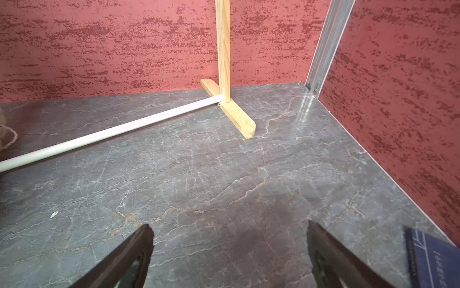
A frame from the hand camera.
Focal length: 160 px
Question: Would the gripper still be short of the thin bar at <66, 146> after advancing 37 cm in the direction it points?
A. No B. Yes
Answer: A

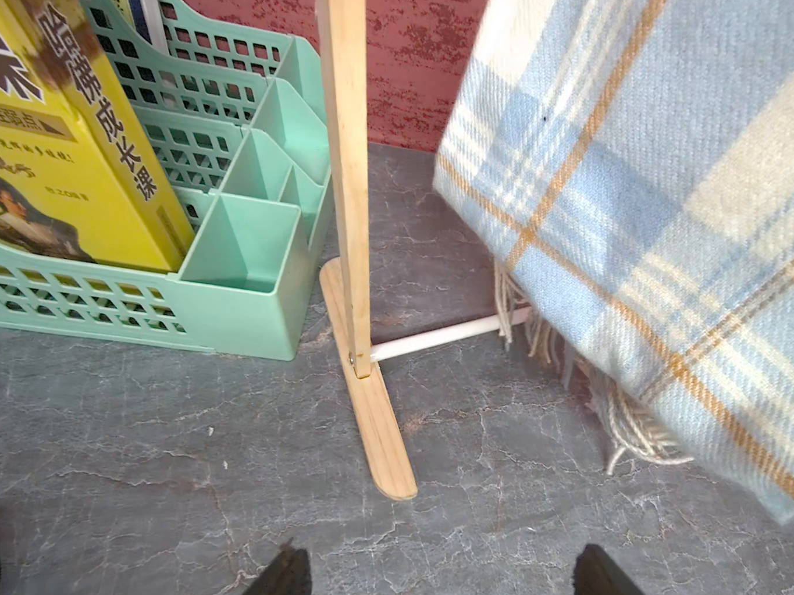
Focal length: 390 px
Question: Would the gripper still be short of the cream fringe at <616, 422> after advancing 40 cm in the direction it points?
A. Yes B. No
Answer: B

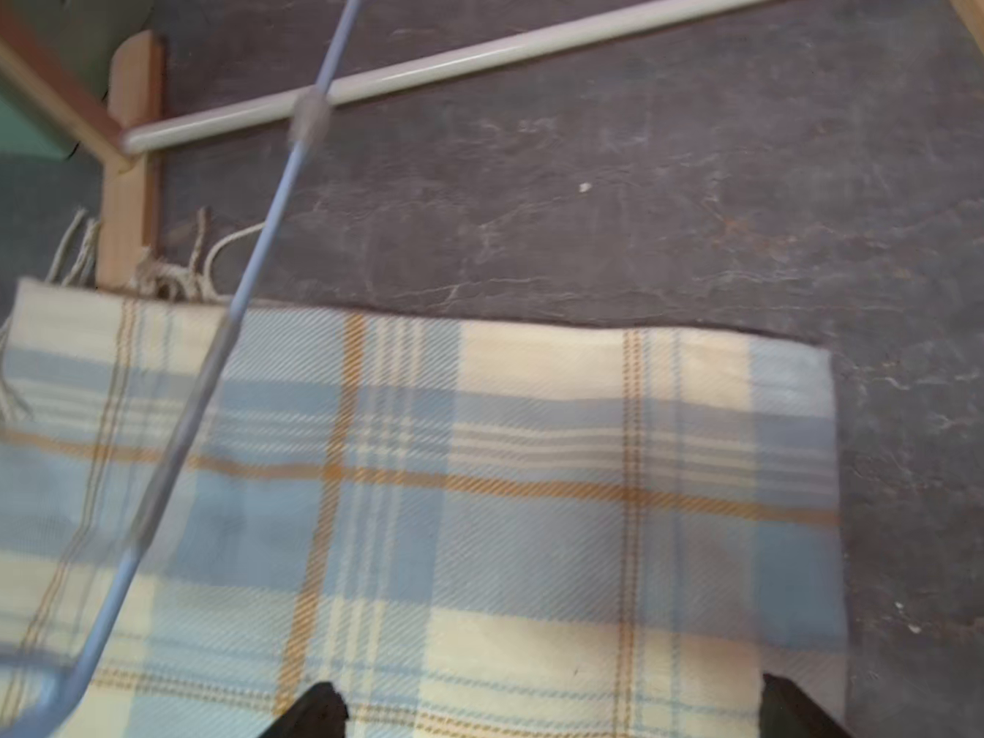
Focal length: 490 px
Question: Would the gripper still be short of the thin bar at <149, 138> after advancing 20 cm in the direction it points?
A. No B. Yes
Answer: B

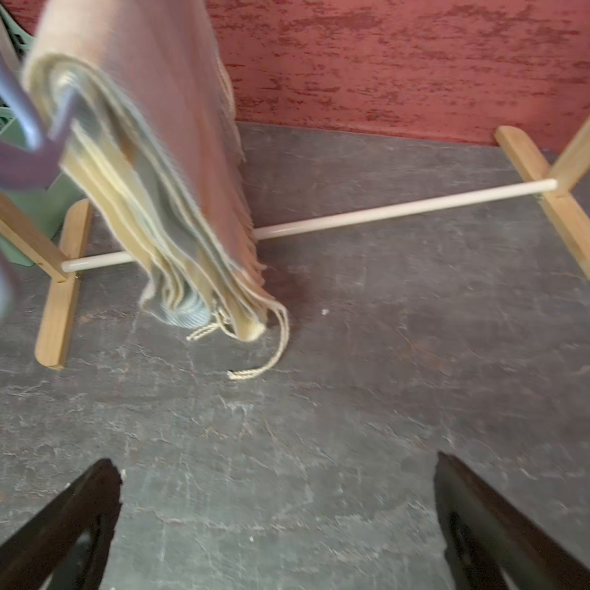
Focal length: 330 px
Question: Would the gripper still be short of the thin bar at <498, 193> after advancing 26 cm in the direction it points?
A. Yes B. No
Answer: A

